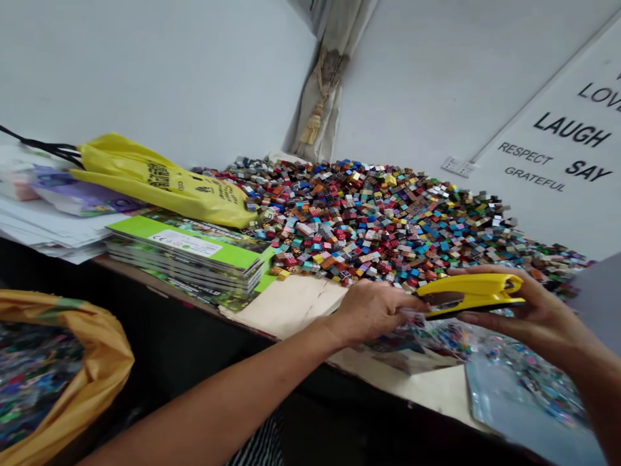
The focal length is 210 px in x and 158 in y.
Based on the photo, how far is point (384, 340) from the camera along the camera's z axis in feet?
1.018

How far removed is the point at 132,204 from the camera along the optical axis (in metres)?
0.477

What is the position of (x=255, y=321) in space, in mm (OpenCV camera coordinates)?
(-91, 201, 360)

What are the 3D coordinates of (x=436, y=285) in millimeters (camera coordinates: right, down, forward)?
(158, 86, 239)

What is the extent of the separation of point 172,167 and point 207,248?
0.318 metres

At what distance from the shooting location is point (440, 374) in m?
0.358

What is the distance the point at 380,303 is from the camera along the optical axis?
231mm

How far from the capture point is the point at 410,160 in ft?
3.791

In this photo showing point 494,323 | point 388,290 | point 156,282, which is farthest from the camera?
point 156,282

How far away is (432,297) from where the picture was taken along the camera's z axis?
0.835ft

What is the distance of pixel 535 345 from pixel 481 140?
4.311ft

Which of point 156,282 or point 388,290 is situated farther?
point 156,282

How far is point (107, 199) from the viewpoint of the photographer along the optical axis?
0.460 m

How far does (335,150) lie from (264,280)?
1160 mm

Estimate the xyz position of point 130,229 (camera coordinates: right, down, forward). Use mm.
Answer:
(-321, -9, 412)

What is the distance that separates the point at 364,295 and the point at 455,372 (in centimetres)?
36.4

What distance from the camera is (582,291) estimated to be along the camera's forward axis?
50.0 cm

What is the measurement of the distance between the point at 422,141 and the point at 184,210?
1231mm

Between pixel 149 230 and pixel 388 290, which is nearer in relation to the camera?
pixel 388 290

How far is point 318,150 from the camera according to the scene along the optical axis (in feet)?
4.174

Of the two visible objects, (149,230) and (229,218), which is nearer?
(149,230)

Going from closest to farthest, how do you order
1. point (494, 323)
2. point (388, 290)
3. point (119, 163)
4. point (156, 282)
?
point (494, 323) < point (388, 290) < point (156, 282) < point (119, 163)

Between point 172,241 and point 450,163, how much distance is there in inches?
53.33
